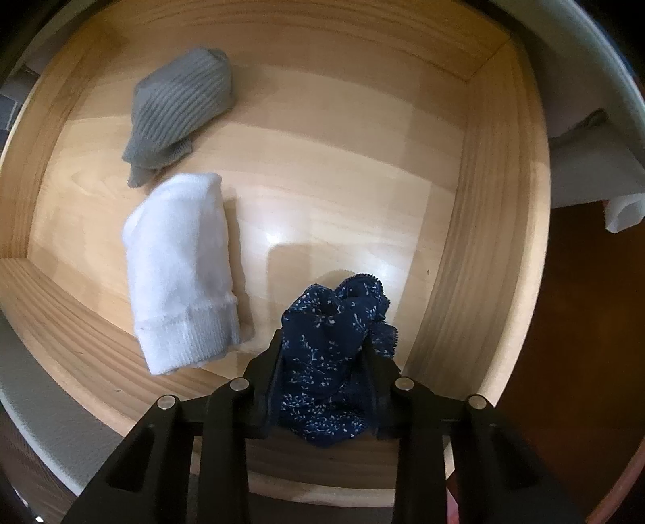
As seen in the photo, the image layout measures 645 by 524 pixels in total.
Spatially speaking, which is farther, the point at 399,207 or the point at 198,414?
the point at 399,207

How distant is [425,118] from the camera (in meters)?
0.138

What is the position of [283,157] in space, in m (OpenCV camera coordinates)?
(-0.022, -0.074, 0.141)

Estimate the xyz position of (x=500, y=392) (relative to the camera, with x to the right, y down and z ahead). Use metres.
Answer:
(0.083, 0.053, 0.082)

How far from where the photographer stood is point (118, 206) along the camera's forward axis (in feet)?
0.440

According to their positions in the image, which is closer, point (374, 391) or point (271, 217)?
point (374, 391)

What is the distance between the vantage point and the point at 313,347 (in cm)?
9.0

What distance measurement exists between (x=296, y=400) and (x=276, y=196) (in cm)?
11.3

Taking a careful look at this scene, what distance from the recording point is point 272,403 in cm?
7.0

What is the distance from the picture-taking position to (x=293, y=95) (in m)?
0.133

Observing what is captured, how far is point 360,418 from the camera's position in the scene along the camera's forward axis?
9.4 centimetres

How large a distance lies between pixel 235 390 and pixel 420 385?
0.197 feet

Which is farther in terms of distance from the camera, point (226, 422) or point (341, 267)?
point (341, 267)

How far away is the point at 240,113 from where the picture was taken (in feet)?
0.447

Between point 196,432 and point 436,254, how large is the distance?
16.4cm

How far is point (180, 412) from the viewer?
63 mm

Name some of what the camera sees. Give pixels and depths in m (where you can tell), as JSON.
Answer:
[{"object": "grey ribbed sock", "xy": [182, 109]}, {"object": "open wooden drawer", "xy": [484, 242]}, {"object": "white sock", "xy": [182, 266]}, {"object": "navy floral underwear", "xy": [335, 306], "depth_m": 0.099}]
